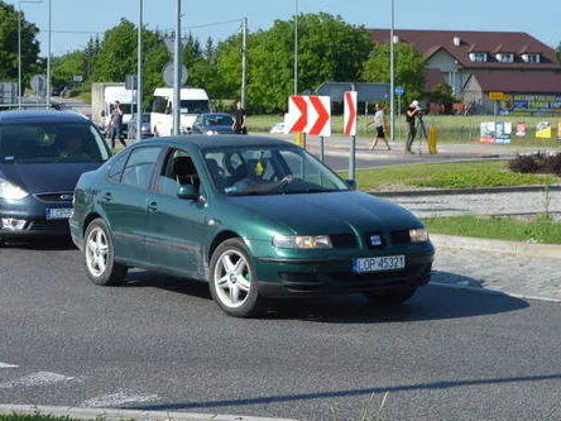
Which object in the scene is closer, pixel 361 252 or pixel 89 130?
pixel 361 252

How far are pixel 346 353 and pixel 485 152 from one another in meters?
42.9

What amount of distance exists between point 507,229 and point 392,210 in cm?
547

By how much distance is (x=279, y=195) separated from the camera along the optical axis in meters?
12.0

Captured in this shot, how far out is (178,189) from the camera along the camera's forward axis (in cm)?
1203

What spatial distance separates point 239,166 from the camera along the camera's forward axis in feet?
40.3

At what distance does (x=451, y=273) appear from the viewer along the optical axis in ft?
46.4

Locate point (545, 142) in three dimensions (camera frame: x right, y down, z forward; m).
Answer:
(11.83, -3.08, 61.10)

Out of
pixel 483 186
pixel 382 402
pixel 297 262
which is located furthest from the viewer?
pixel 483 186

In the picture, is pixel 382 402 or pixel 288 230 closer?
pixel 382 402

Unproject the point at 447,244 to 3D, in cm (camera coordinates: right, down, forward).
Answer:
(199, 40, 1630)

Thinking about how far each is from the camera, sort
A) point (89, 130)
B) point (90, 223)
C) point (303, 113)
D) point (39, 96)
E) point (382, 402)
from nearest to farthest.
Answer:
point (382, 402), point (90, 223), point (89, 130), point (303, 113), point (39, 96)

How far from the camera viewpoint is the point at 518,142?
62189mm

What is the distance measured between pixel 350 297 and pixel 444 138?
177 ft

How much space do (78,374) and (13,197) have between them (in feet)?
25.2

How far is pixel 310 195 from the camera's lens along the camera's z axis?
39.7 ft

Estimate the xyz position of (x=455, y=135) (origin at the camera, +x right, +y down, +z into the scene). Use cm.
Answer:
(854, -367, 6646)

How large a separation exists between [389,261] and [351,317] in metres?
0.59

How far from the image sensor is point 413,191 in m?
25.0

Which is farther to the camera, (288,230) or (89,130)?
(89,130)

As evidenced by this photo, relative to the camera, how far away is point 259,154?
12.5m

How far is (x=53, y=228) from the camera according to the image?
52.4 feet

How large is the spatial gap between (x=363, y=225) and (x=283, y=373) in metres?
2.79
